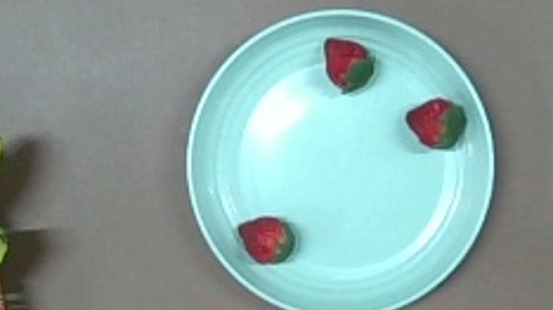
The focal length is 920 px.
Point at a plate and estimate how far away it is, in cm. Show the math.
Position in the image: (384, 209)
Edges: (187, 164), (492, 164)
Span in pixels = 492 − 187 = 305 px
Real span ≈ 19.8 cm
Depth = focal length × real span ÷ span in pixels = 920 × 19.8 ÷ 305 = 59.7 cm
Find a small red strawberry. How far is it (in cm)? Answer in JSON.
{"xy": [268, 240], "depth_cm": 59.8}
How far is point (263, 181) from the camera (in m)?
0.62
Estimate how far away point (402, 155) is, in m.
0.61
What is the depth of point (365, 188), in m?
0.62
